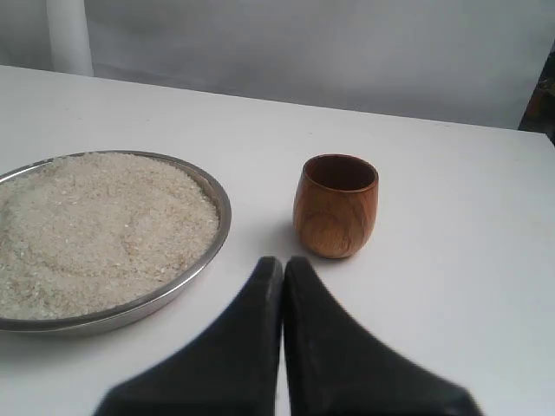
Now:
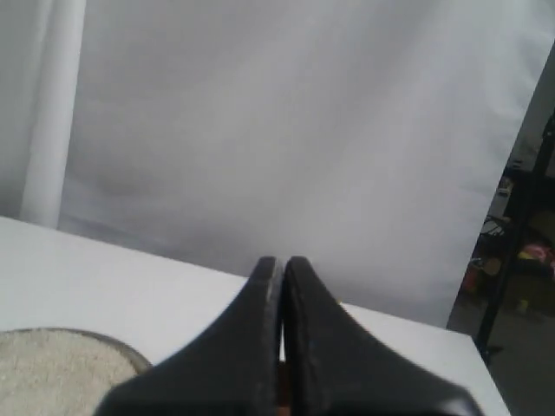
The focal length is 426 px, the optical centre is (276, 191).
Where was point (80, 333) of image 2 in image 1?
[132, 153]
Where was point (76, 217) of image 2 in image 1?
[109, 64]
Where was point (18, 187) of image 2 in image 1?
[43, 36]
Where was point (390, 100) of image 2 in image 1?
out of view
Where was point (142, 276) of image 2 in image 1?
[186, 108]
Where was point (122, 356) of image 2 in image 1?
[178, 170]
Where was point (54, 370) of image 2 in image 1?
[113, 185]
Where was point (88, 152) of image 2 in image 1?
out of view
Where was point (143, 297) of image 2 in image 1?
[190, 126]
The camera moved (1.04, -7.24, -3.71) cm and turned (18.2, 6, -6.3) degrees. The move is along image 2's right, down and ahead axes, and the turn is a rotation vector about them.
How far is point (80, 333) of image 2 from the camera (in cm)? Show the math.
Same point in image 1: (132, 153)
Lens distortion: small
Without the rotation = (132, 153) rotated by (-18.2, -6, 6.3) degrees = (75, 272)
Shift in y = 272 - 333 = -61 px
Pixels from centre = 272 - 191 = 81 px
Depth = (focal length * move down - pixels from centre * move ahead) / shift = (426 * (-7.24) - 81 * (-3.71)) / (-61) = (-3084.24 - (-300.51)) / (-61) = -2783.73 / (-61) = 45.6 cm
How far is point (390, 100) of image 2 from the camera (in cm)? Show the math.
Same point in image 1: out of view, so can't triangulate
Depth by eye ≈ 71.2 cm
